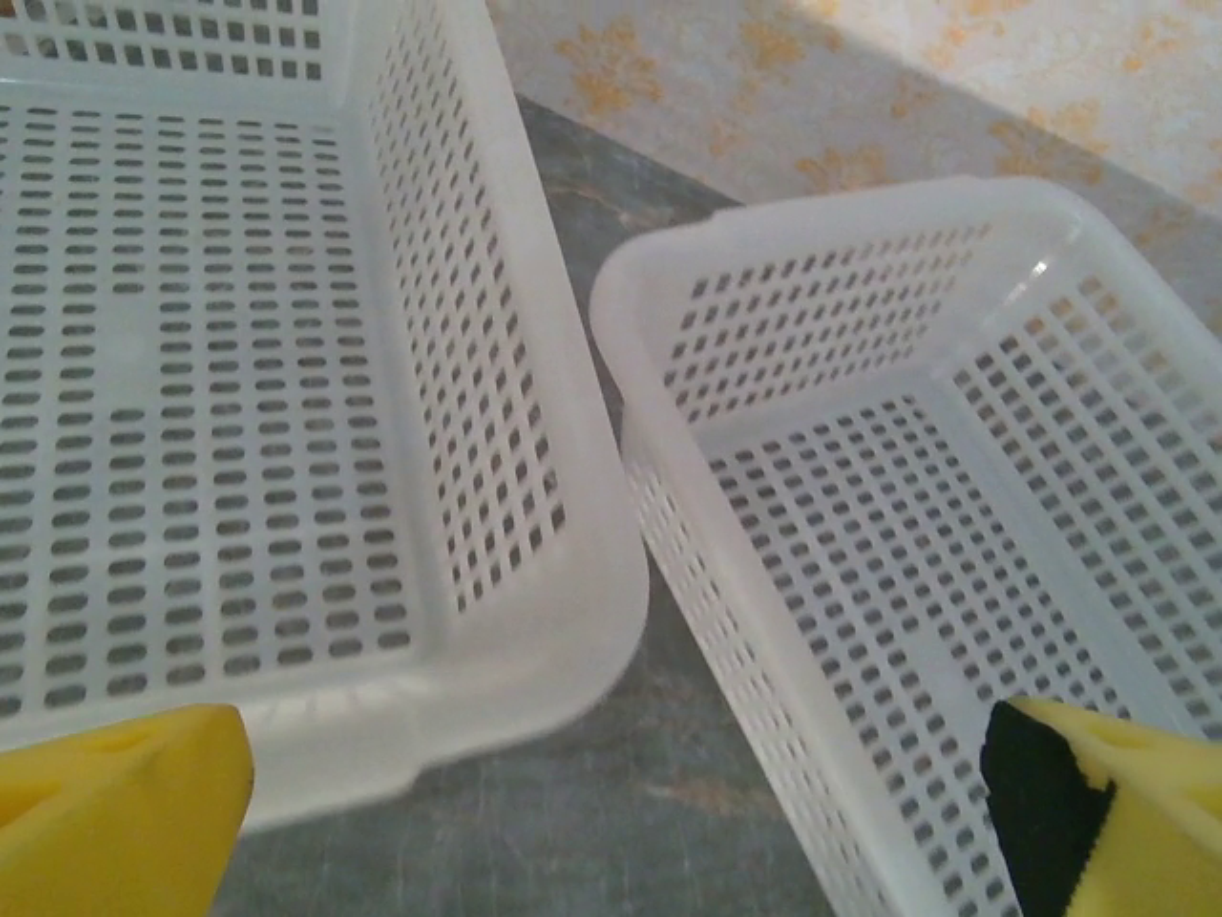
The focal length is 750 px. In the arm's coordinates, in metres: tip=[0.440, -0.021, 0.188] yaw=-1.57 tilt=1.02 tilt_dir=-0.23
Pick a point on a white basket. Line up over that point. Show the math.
White basket: at (923, 440)
Where the gripper would land: (429, 832)
Gap right in the image ≈ 0.220 m
Gap up in the image ≈ 0.177 m
Image right, in the arm's axes = (cos(yaw), sin(yaw)) = (cos(-1.57), sin(-1.57)) = (0.001, -1.000)
Image up, in the arm's axes = (-sin(yaw), cos(yaw)) = (1.000, 0.001)
Move = gap right · image right + gap up · image up = 0.220 · (0.001, -1.000) + 0.177 · (1.000, 0.001) = (0.177, -0.220) m
Target = tip + move = (0.440, -0.021) + (0.177, -0.220) = (0.617, -0.241) m
Length of the move = √(0.177² + (-0.220)²) = 0.282 m
Lined up already (within 0.02 m)? 0.282 ≥ 0.02, so no
